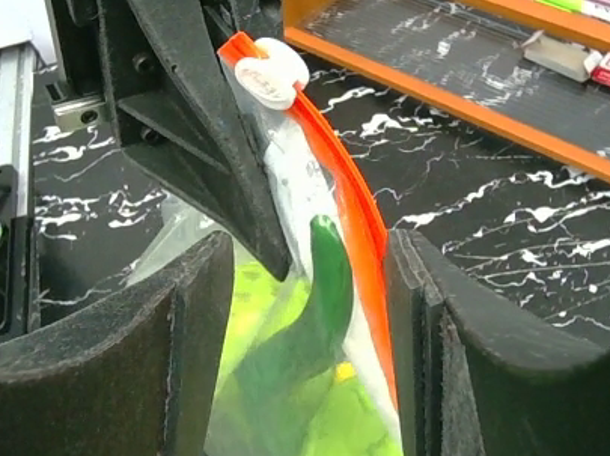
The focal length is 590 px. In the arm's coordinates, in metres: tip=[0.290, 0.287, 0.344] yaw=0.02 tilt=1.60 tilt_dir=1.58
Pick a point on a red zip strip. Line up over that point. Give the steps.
Red zip strip: pixel (356, 214)
Spot straight below the gripper: (319, 295)
Error right in the picture: about 0.012 m
Error up in the picture: about 0.013 m
Picture right, in the arm's axes = (cos(yaw), sin(yaw)) = (cos(0.02), sin(0.02)) = (1.000, 0.020)
Picture up, in the arm's axes = (-sin(yaw), cos(yaw)) = (-0.020, 1.000)
Move = error right * picture right + error up * picture up = 0.012 * (1.000, 0.020) + 0.013 * (-0.020, 1.000) = (0.012, 0.013) m
Goal = tip + move = (0.290, 0.287) + (0.012, 0.013) = (0.302, 0.300) m
Distance to move = sqrt(0.012^2 + 0.013^2) = 0.018 m
Lined up before moving (within 0.02 m)? 0.018 < 0.02, so yes
